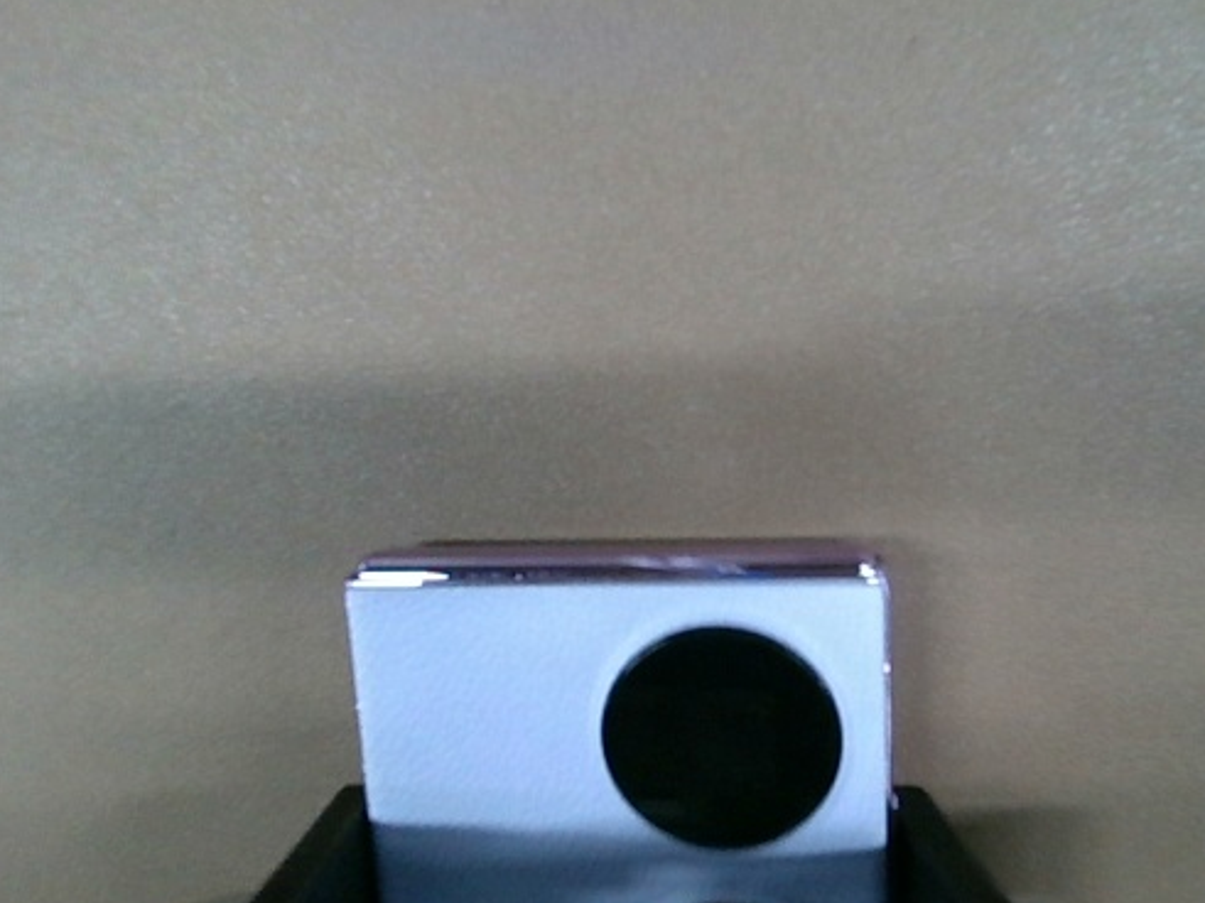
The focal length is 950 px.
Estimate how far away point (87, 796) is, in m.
0.153
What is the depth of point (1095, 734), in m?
0.135
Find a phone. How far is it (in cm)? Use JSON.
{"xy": [624, 703], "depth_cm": 12.2}
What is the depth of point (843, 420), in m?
0.132
